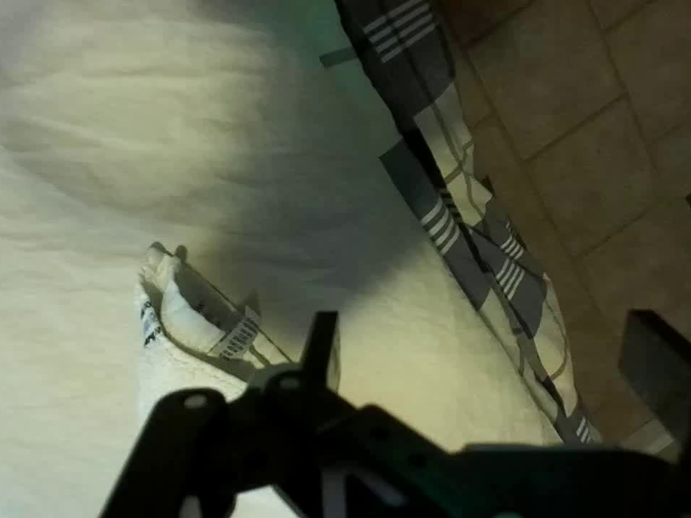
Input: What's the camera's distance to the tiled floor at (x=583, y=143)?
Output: 129.2 centimetres.
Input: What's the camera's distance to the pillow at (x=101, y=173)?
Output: 28.1 centimetres.
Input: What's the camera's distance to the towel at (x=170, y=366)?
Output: 27.9 centimetres.
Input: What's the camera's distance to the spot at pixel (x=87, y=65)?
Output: 26.7 centimetres.
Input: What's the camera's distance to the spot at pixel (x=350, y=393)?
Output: 33.5 centimetres.
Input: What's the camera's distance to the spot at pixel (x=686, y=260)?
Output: 143.6 centimetres.
